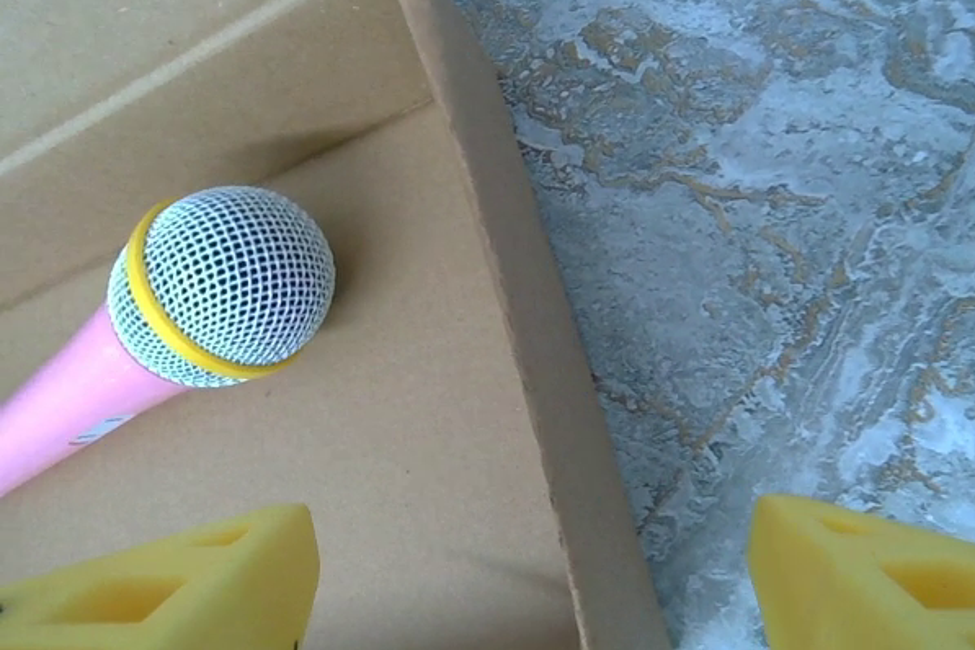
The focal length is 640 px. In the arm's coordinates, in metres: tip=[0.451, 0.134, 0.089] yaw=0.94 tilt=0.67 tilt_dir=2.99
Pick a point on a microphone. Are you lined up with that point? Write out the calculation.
Microphone: at (221, 286)
Going straight down, the gripper lands at: (606, 480)
Gap right in the image ≈ -0.082 m
Gap up in the image ≈ 0.044 m
Image right, in the arm's axes = (cos(yaw), sin(yaw)) = (cos(0.94), sin(0.94)) = (0.590, 0.808)
Image up, in the arm's axes = (-sin(yaw), cos(yaw)) = (-0.808, 0.590)
Move = gap right × image right + gap up × image up = -0.082 × (0.590, 0.808) + 0.044 × (-0.808, 0.590) = (-0.084, -0.040) m
Goal = tip + move = (0.451, 0.134) + (-0.084, -0.040) = (0.367, 0.094) m
Distance to move = √((-0.084)² + (-0.040)²) = 0.093 m
Lined up (within 0.02 m)? 0.093 ≥ 0.02, so no
